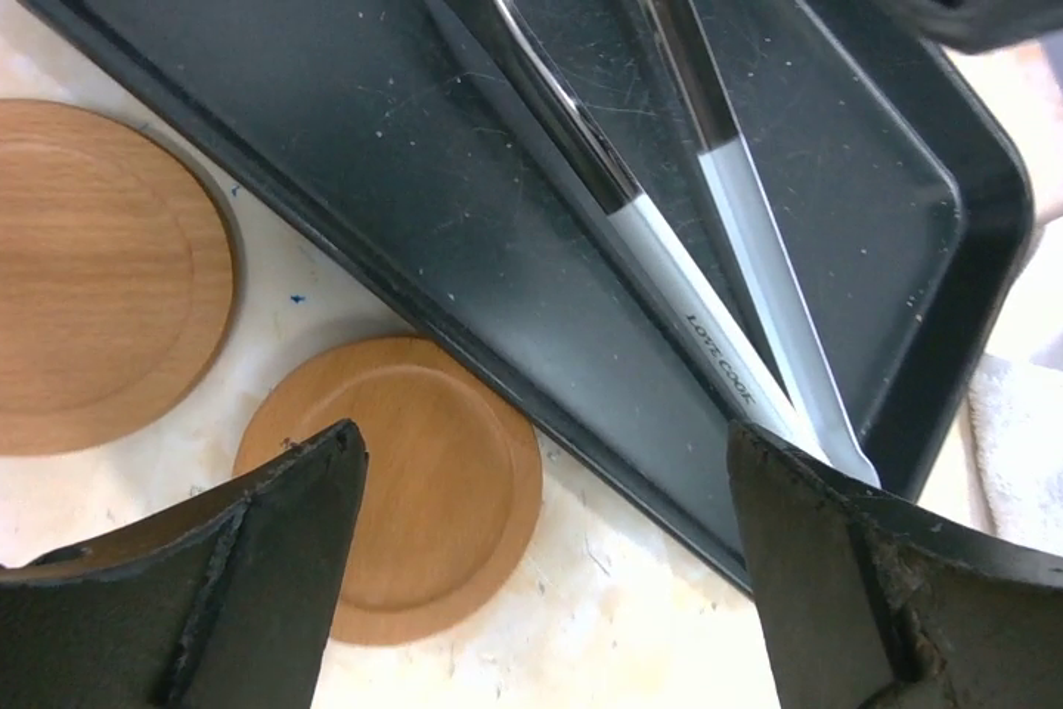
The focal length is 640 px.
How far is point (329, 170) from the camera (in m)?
0.194
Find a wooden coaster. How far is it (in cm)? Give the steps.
Pixel: (71, 266)
Endpoints: (70, 108), (70, 449)
Size in pixels = 449 − 108 = 341 px
True size ≈ 8.9 cm
Distance from the camera = focal length × true size ÷ size in pixels = 640 × 8.9 ÷ 341 = 16.7 cm
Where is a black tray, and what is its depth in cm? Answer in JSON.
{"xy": [315, 89], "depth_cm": 19.5}
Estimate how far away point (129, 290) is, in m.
0.170
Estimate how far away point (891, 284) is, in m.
0.281
